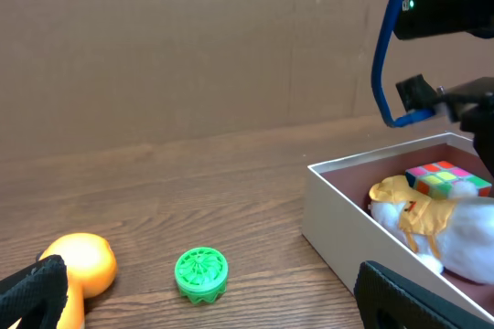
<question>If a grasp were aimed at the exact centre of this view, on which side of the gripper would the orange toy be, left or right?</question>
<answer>left</answer>
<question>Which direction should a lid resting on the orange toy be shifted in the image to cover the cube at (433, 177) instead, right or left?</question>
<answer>right</answer>
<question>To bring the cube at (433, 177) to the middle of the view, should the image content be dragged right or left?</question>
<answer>left</answer>
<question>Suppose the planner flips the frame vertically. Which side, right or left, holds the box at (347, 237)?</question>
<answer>right</answer>
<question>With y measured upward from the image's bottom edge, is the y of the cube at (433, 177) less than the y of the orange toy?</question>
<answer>no</answer>
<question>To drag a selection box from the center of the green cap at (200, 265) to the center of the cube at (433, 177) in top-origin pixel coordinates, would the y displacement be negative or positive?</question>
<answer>negative</answer>
